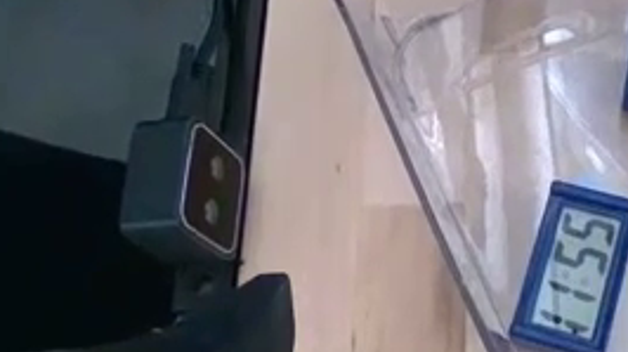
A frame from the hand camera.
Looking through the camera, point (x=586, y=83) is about 0.32 meters away.
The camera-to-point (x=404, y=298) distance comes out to 0.30 meters.
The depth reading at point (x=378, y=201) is 0.32 meters.
